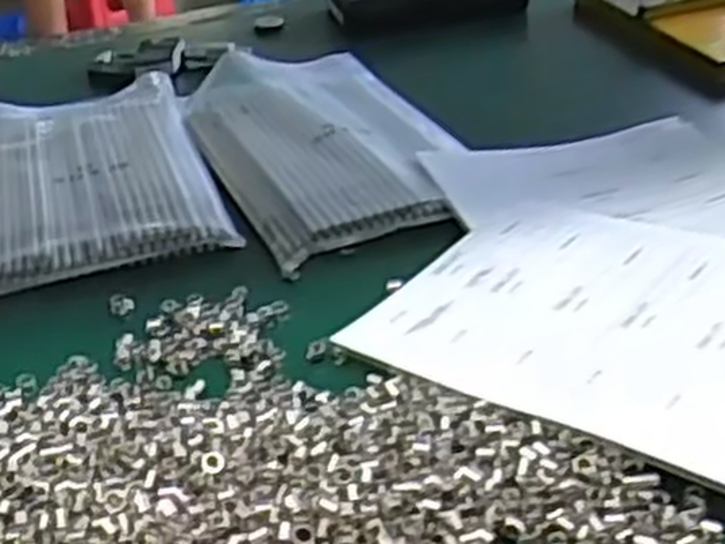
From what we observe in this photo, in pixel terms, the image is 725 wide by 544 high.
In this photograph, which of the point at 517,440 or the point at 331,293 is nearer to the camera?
the point at 517,440

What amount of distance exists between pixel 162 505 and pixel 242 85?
1.833ft

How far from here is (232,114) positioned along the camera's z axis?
0.926 meters

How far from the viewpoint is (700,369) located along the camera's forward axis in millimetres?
564

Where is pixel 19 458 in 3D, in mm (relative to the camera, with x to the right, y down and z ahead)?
(-180, 98, 552)

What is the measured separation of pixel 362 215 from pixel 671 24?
47.4 centimetres

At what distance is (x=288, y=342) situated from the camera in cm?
64.1

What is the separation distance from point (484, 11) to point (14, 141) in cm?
53.7

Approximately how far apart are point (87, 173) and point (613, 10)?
56.1cm

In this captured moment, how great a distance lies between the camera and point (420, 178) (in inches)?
31.07

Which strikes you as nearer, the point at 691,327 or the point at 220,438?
the point at 220,438

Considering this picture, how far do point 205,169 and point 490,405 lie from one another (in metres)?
0.364

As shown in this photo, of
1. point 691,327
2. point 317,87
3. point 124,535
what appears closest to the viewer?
point 124,535

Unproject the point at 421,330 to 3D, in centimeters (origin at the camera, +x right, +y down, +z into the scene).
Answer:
(3.4, 3.4, 62.5)

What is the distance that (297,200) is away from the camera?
773mm

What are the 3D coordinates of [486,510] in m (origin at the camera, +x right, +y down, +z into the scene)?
(0.056, 0.109, 0.494)

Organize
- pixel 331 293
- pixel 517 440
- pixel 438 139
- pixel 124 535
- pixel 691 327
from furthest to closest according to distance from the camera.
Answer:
pixel 438 139
pixel 331 293
pixel 691 327
pixel 517 440
pixel 124 535

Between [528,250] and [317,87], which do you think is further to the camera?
[317,87]

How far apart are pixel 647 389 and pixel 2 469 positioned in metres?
0.334

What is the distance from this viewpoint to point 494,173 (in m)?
0.806

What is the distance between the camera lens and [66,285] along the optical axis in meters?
0.709

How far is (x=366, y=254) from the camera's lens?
0.735 metres

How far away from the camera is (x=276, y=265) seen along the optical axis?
723 millimetres
